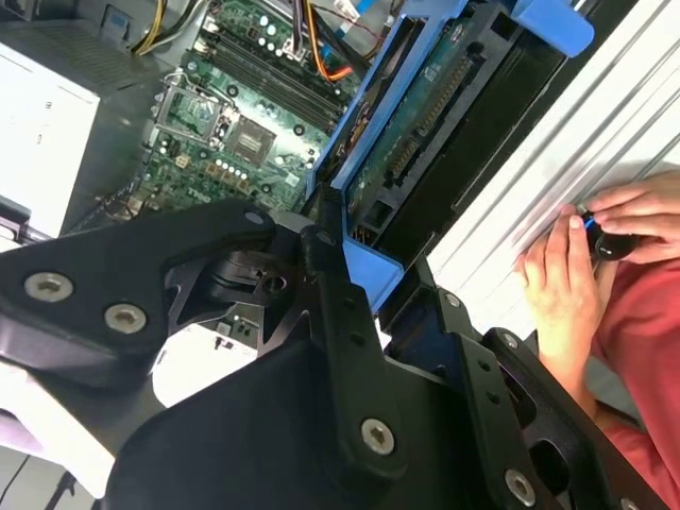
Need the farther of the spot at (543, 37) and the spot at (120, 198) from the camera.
The spot at (120, 198).
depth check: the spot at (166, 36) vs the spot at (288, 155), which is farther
The spot at (288, 155).
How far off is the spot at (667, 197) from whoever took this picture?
421 mm.
